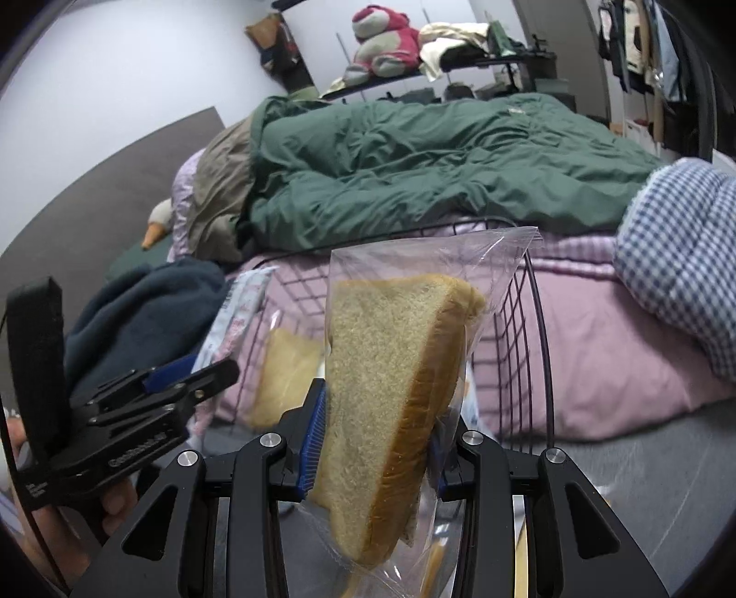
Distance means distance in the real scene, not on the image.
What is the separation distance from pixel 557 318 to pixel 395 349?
0.835 ft

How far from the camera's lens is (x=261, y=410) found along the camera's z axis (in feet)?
0.848

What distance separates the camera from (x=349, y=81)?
1130 mm

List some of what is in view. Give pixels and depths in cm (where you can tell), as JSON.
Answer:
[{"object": "blue checked cushion", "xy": [680, 257]}, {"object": "basket", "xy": [529, 323], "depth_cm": 26.7}]

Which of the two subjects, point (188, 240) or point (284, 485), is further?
point (188, 240)

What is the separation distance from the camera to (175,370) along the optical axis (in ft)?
0.585

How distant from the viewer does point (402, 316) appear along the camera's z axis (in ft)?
0.291

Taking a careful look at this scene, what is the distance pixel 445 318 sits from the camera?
0.253 ft

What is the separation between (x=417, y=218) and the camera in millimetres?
423

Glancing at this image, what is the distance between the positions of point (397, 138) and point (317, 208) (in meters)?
0.313

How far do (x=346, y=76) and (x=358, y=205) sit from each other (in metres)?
1.233

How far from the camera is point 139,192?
0.962 meters

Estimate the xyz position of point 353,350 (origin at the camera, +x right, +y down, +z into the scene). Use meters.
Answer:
(-0.005, 0.015, 0.105)

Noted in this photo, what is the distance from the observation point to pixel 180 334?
0.402 m

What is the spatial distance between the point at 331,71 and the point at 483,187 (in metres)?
2.444

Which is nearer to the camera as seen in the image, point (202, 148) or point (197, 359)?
point (197, 359)

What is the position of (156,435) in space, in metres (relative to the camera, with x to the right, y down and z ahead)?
(-0.096, 0.057, 0.094)

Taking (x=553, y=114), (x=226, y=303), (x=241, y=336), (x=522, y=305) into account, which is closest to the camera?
(x=241, y=336)
